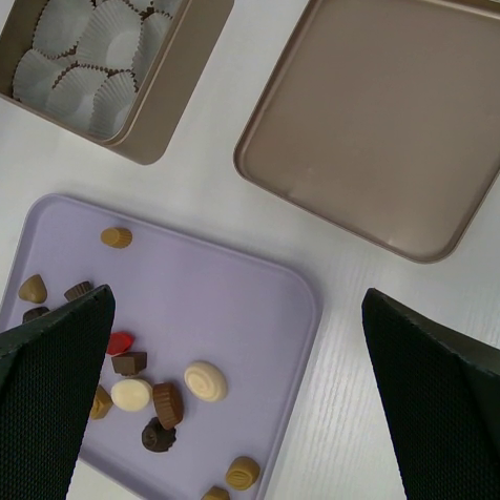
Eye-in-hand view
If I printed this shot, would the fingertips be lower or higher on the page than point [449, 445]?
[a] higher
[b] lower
a
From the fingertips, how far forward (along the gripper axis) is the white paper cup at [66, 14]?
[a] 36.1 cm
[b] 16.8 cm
a
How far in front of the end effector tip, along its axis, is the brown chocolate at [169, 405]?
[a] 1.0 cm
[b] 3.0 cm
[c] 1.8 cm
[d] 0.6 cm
b
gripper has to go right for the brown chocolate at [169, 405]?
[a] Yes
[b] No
b
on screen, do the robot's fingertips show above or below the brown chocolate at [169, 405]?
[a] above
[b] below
a
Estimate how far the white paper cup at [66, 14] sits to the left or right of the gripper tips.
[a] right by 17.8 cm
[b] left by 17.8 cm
b
